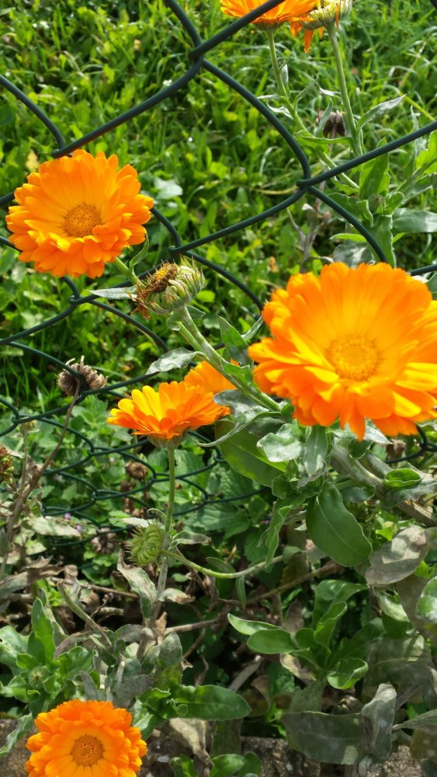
The flower center disc at (353,357) appears at a camera distance of 0.49 metres.
From where the picture was taken, pixel (62,653) is about 0.64 metres away.
Looking at the flower stem at (167,528) and pixel (22,601), what sits nearer the lens is the flower stem at (167,528).
In this image, the depth of the green stem at (293,107) is roughly 0.59 metres.
The broad oval leaf at (336,528) and the flower center disc at (353,357) sit about 0.13 metres from each other.
The distance between the lens and the broad oval leaf at (336,528) is 0.59 metres.
The green stem at (293,107) and the flower stem at (167,528) are 0.20 metres apart.
In camera coordinates, pixel (57,259) has a depth of 0.53 metres.
